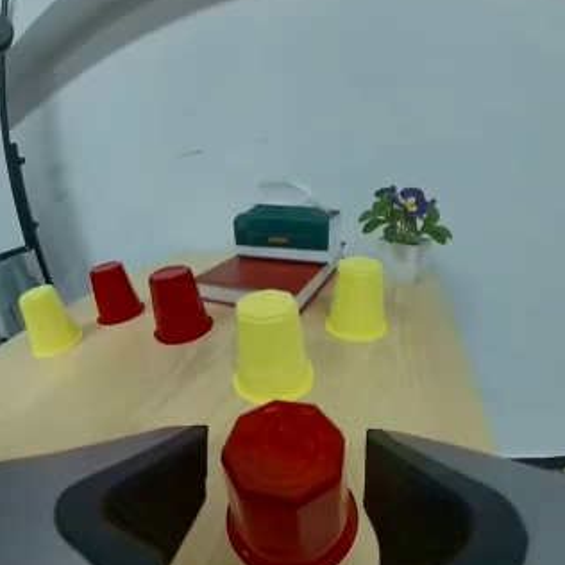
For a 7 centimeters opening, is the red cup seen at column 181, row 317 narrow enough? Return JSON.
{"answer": true}

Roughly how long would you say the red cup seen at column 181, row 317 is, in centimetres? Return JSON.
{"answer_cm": 8.6}

